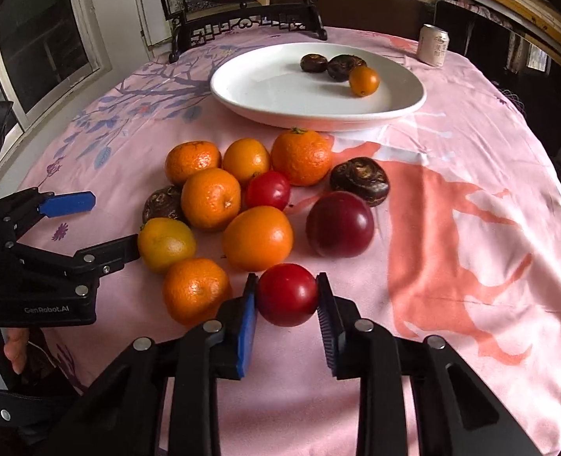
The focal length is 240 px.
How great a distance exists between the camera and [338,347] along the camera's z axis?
0.072 m

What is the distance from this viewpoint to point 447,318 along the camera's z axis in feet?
0.364

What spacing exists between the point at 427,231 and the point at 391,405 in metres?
0.131

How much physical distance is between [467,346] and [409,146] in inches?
6.98

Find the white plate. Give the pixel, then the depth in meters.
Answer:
(277, 97), 0.249 meters

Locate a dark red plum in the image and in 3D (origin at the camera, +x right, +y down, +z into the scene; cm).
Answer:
(340, 223), at (3.1, -0.2, 12.3)

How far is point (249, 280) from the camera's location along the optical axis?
114 mm

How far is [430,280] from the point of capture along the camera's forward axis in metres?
0.127

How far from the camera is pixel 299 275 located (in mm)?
103

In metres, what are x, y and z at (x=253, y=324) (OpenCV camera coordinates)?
(-0.012, 0.042, 0.099)

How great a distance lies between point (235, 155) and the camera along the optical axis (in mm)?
164

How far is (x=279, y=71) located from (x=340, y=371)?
352 mm

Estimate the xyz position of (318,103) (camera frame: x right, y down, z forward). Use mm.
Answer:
(41, -135, 235)

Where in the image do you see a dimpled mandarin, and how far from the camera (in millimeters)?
(195,289), 109 millimeters

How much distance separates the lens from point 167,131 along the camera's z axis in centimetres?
24.3

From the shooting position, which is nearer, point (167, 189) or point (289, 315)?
point (289, 315)

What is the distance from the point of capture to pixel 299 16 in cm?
43.4

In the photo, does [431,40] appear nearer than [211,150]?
No

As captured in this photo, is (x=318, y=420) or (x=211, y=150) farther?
(x=211, y=150)

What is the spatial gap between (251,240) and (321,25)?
1.918ft
